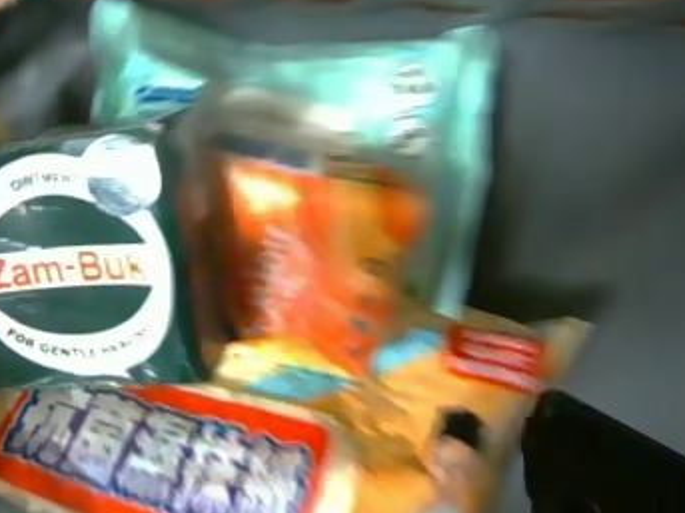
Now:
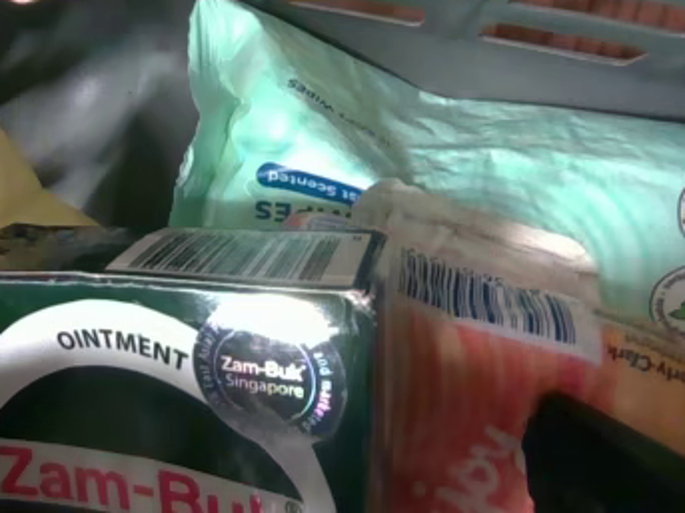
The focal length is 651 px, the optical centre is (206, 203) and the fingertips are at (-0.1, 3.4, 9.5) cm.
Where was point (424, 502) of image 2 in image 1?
[243, 278]
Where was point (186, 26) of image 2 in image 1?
[88, 19]
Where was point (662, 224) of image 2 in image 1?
[380, 93]
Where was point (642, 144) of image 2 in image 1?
[366, 51]
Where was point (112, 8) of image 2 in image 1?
[40, 18]
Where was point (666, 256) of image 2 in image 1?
[386, 112]
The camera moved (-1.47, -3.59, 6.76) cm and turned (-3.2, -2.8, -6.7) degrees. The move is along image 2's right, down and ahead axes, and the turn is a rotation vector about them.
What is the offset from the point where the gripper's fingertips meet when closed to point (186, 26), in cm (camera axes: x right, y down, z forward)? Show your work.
Match in image 1: (88, 19)
Lens distortion: small
With the camera's turn undone = (88, 19) rotated by (3.2, 2.8, 6.7) degrees = (143, -30)
Disparity in y = -30 - 26 = -56 px
Pixels from centre = -30 - 203 = -233 px
Depth = (focal length × move down - pixels from centre × move ahead) / disparity = (651 × (-3.59) - (-233) × 6.76) / (-56) = (-2337.09 - (-1575.08)) / (-56) = -762.01 / (-56) = 13.6 cm
Right of the camera = (x - centre x) × depth / focal length = (186 - 206) × 13.6 / 651 = -0.4 cm
Down from the camera = (y - centre y) × depth / focal length = (26 - 203) × 13.6 / 651 = -3.7 cm
Offset = (right, down, depth) - fingertips = (-0.4, -3.7, 13.6) - (-0.1, 3.4, 9.5) = (-0.3, -7.1, 4.1) cm
Is that point where the fingertips would close? no
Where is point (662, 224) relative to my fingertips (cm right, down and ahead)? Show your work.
Match in image 1: (380, 93)
Lens distortion: small
With the camera's turn undone = (380, 93) rotated by (3.2, 2.8, 6.7) degrees = (431, 77)
Disparity in x = 431 - 662 = -231 px
Pixels from centre = 431 - 206 = 225 px
Depth = (focal length × move right - pixels from centre × move ahead) / disparity = (651 × (-1.47) - 225 × 6.76) / (-231) = (-956.97 - 1521) / (-231) = -2477.97 / (-231) = 10.7 cm
Right of the camera = (x - centre x) × depth / focal length = (662 - 206) × 10.7 / 651 = 7.5 cm
Down from the camera = (y - centre y) × depth / focal length = (224 - 203) × 10.7 / 651 = 0.3 cm
Offset = (right, down, depth) - fingertips = (7.5, 0.3, 10.7) - (-0.1, 3.4, 9.5) = (7.6, -3.1, 1.2) cm
Is that point where the fingertips would close? no
